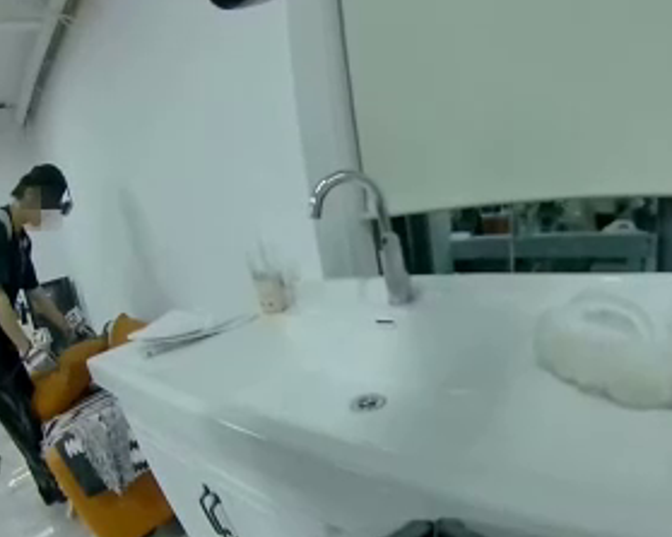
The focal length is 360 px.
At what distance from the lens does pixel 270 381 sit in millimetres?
601

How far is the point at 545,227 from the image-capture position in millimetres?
1235

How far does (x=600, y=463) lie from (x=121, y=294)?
7.504 ft

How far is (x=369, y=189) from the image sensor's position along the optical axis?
66.2cm

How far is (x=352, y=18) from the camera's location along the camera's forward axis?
3.017 ft

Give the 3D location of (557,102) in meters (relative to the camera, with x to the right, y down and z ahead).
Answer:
(0.422, -0.358, 0.628)

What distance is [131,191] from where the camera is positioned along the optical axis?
1601 mm

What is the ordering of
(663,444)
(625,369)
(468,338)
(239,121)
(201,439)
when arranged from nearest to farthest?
(663,444), (625,369), (201,439), (468,338), (239,121)

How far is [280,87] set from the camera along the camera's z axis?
88.6 cm

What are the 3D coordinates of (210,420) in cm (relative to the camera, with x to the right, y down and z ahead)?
(-12.8, 14.3, 34.3)

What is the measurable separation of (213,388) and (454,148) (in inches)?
27.79

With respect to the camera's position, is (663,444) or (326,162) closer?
(663,444)

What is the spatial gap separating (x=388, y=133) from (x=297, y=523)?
859mm

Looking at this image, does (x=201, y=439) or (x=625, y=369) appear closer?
(x=625, y=369)

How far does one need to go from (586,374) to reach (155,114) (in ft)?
5.033

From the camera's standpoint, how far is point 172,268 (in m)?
1.463

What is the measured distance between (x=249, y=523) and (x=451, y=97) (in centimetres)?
92.1

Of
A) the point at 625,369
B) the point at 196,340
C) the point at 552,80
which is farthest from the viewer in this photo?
the point at 196,340

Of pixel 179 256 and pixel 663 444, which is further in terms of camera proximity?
pixel 179 256

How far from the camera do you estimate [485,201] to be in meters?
0.778

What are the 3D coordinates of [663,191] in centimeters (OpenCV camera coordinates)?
(60.4, -17.9, 51.5)

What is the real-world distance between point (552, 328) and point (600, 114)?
536mm

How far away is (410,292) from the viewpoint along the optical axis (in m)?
0.669
